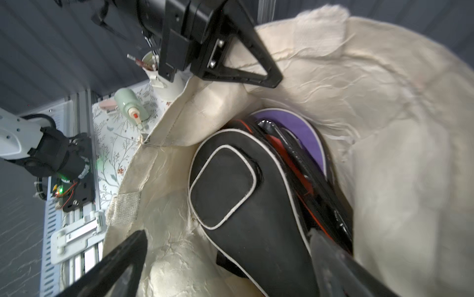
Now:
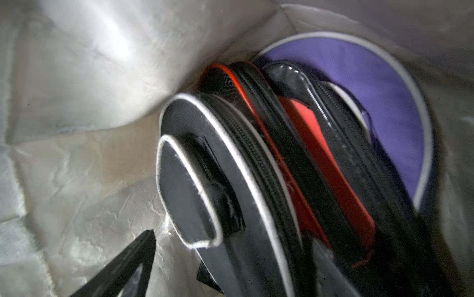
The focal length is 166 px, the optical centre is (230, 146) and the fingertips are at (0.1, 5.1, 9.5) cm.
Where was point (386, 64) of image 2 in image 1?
[302, 121]
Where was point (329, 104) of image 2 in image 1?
[285, 135]
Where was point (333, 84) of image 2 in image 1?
[284, 128]
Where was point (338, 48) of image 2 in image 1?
[284, 114]
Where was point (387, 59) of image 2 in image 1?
[301, 119]
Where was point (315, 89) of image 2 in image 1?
[279, 129]
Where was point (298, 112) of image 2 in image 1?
[273, 140]
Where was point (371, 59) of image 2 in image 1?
[296, 119]
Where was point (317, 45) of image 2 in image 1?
[275, 113]
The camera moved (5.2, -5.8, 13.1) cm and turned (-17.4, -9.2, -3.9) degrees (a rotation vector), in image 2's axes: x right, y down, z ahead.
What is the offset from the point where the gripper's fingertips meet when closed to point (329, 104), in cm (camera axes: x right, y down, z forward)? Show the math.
Match in image 1: (285, 135)
Lens distortion: small, but non-square pixels can throw off triangulation
Depth ≈ 10.6 cm
Right of the camera ≈ 6.3 cm
Down from the camera ≈ -2.5 cm
From the fingertips = (right, down, depth) - fingertips = (6.3, -2.5, 10.6) - (0.1, 5.1, 9.5) = (6.2, -7.6, 1.1) cm
If I closed now, would that point be between the fingertips? no
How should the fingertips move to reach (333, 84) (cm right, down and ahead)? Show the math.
Match in image 1: (284, 128)
Lens distortion: small
Without the rotation = (284, 128) rotated by (17.4, 9.2, 3.9) degrees = (325, 75)
Shift in y = 75 - 84 = -9 px, too small to triangulate
Depth ≈ 11.3 cm
Right of the camera ≈ 7.0 cm
Down from the camera ≈ -3.9 cm
From the fingertips = (right, down, depth) - fingertips = (7.0, -3.9, 11.3) - (0.1, 5.1, 9.5) = (6.9, -9.0, 1.8) cm
If I closed now, would that point be between the fingertips? no
